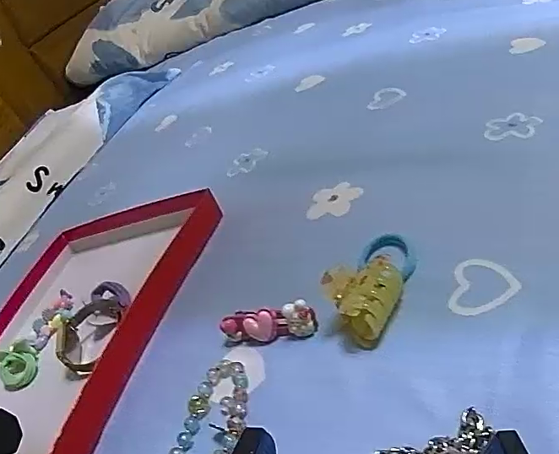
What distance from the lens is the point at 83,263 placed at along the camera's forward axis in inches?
19.97

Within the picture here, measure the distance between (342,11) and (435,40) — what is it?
311 mm

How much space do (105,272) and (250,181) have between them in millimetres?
156

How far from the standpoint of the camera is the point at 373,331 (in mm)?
240

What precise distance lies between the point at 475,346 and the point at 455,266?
57mm

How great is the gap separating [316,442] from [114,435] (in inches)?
5.35

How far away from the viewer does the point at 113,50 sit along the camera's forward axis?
116.3 cm

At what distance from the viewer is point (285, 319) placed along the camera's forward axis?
272 millimetres

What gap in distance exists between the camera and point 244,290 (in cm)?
33.6

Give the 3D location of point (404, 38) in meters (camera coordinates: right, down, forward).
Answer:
(0.138, -0.228, 0.577)

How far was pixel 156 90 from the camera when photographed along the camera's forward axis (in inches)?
36.85

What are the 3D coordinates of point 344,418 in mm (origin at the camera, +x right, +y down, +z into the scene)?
(27, 85, 218)

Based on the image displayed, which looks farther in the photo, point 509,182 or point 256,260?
point 256,260

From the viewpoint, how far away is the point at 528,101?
0.356 meters

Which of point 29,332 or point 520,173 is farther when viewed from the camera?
point 29,332

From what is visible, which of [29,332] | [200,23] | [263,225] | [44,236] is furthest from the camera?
[200,23]

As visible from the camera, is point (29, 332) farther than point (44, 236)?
No

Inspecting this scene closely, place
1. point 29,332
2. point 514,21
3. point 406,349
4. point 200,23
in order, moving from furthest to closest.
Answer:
point 200,23 > point 514,21 > point 29,332 > point 406,349

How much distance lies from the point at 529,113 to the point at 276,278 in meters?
0.217

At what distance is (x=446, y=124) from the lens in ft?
1.248

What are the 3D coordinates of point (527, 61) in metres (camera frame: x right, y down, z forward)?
(0.210, -0.155, 0.407)

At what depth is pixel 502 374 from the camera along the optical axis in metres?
0.197

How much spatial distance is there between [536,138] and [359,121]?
0.171 metres
